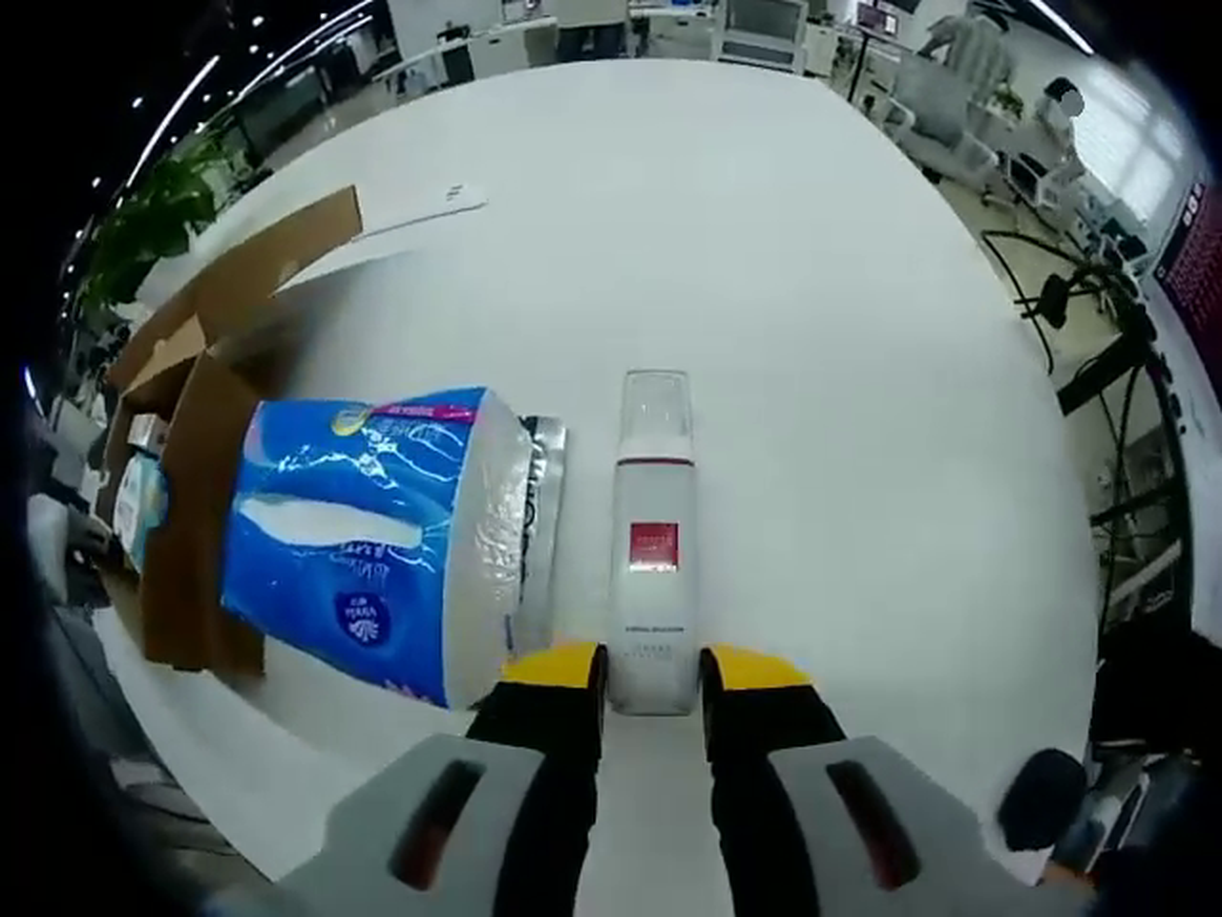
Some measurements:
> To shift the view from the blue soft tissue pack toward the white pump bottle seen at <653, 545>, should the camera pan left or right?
Right
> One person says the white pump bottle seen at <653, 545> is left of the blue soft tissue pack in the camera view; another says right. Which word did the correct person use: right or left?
Right
